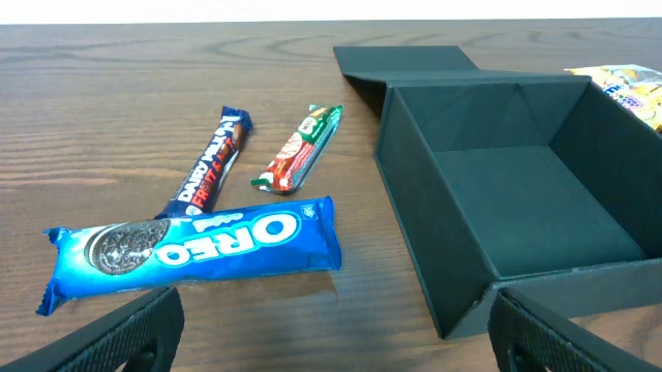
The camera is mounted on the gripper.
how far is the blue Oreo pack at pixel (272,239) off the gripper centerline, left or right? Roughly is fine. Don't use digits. left forty millimetres
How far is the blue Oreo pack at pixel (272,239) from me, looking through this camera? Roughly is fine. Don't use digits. two hundred twenty-one millimetres
